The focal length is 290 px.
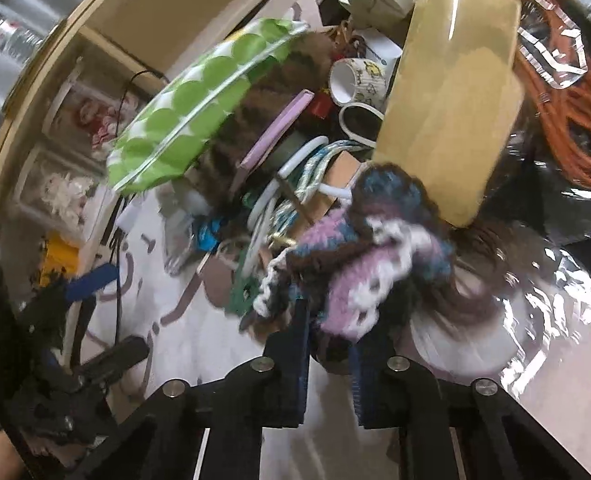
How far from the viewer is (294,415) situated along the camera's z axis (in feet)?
0.221

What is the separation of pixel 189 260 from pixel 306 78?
0.664 ft

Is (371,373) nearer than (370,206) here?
Yes

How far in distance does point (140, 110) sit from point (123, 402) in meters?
0.546

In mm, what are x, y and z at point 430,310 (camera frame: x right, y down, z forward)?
(76, 41, 149)

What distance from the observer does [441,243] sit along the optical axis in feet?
0.316

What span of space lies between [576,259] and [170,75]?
79.5 cm

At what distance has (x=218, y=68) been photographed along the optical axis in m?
0.172

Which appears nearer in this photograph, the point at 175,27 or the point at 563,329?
the point at 563,329

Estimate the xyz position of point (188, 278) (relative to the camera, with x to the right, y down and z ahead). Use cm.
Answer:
(-10.7, 3.9, 27.4)

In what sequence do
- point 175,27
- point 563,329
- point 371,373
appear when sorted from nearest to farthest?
point 371,373 < point 563,329 < point 175,27

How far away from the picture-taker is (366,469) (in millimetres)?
132

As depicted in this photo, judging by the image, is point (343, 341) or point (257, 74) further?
point (257, 74)

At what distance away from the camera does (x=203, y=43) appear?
541 millimetres

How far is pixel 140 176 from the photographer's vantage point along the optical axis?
176 millimetres

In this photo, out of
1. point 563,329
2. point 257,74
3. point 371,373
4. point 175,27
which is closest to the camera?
point 371,373

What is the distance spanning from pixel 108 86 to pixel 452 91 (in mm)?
641

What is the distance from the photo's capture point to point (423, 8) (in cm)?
9.7

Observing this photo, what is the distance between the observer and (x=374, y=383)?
0.072 meters

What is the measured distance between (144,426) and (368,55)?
22.7 cm

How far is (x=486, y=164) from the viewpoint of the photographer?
100 mm

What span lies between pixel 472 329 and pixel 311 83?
0.177m

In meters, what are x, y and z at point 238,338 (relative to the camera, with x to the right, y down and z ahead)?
(-0.048, 0.079, 0.223)
